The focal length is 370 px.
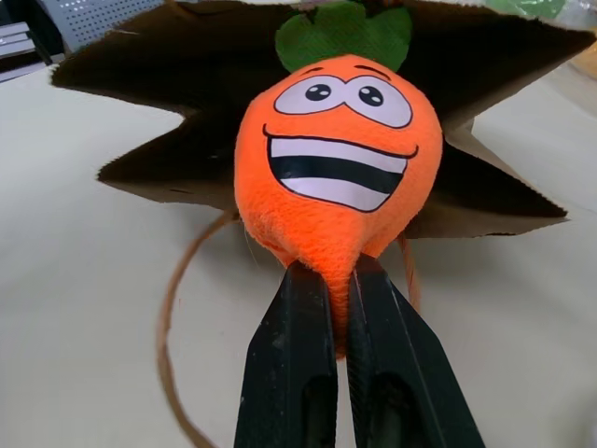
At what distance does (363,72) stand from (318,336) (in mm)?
86

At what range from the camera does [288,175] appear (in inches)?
3.75

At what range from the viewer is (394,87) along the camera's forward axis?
4.58 inches

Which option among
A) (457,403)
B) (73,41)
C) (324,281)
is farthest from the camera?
(73,41)

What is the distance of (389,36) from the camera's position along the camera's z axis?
139 mm

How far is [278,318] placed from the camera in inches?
2.75

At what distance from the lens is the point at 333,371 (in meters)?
0.06

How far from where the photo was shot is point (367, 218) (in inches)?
3.64

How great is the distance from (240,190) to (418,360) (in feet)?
0.21

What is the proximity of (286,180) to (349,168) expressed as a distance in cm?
1.6

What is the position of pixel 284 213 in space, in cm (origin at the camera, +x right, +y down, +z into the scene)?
(-0.2, -0.3, 9.1)

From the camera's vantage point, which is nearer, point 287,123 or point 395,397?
point 395,397

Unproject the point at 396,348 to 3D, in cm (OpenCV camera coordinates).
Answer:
(1.8, 2.1, 6.4)

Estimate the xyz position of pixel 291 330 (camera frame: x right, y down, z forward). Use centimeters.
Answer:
(0.0, 1.9, 6.6)

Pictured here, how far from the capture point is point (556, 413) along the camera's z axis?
0.531 ft

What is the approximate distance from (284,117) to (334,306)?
56 mm

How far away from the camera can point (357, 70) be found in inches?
4.56

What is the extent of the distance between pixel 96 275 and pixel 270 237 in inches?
7.26

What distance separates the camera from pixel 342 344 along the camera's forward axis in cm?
8.0

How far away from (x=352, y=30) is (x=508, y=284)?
0.16m

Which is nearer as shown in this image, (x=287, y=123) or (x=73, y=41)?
(x=287, y=123)

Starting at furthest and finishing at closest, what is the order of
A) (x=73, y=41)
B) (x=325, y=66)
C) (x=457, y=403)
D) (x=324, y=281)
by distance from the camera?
(x=73, y=41), (x=325, y=66), (x=324, y=281), (x=457, y=403)

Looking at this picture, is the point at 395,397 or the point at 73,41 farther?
the point at 73,41
